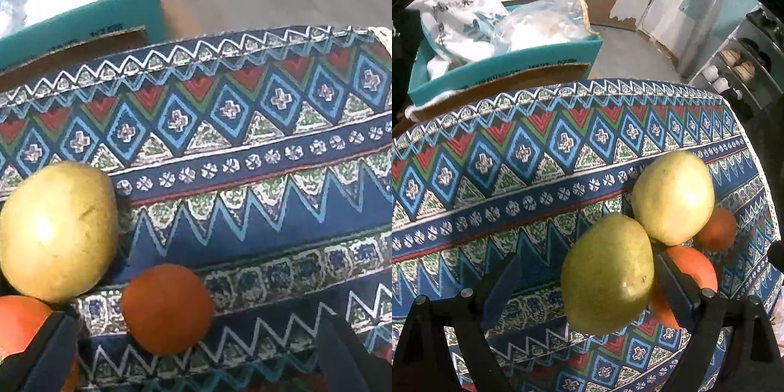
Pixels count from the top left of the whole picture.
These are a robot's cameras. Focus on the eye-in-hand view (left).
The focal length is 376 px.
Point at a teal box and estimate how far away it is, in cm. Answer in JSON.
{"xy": [29, 44], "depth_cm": 36.6}
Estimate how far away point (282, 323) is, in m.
0.194
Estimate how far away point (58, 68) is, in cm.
40.8
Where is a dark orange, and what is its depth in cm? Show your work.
Position in the image: (168, 309)
Edge pixels: (127, 332), (207, 287)
Span in pixels = √((207 − 127)² + (332 − 287)²) = 92 px
Actual span ≈ 4.5 cm
Depth = focal length × actual span ÷ span in pixels = 376 × 4.5 ÷ 92 = 18.4 cm
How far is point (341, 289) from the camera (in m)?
0.193
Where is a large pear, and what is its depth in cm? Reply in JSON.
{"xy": [58, 232], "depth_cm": 17.1}
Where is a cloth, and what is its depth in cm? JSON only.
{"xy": [272, 195], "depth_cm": 22.6}
